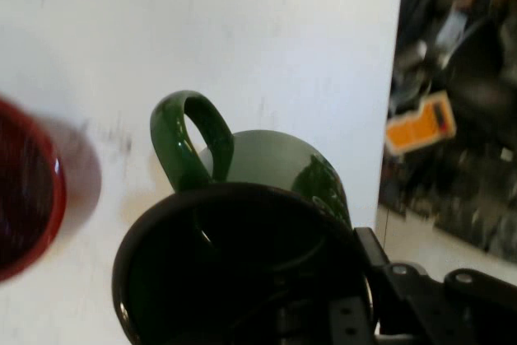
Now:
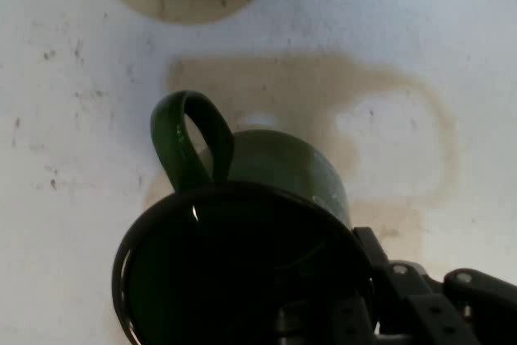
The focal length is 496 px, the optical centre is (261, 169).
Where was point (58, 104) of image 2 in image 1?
out of view
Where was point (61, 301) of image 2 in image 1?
out of view
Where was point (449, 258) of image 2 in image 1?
out of view
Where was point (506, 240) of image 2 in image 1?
out of view
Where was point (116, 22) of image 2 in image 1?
out of view
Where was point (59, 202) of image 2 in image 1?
out of view
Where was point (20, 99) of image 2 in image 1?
out of view
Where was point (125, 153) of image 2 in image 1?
out of view
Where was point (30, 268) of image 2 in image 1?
out of view
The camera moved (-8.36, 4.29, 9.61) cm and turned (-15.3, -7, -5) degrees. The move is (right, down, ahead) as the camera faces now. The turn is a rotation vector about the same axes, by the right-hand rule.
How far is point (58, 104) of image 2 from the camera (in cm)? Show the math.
In image 1: out of view, so can't triangulate
Estimated depth ≈ 26.2 cm
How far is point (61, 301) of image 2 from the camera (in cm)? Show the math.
In image 1: out of view, so can't triangulate
Estimated depth ≈ 29.8 cm
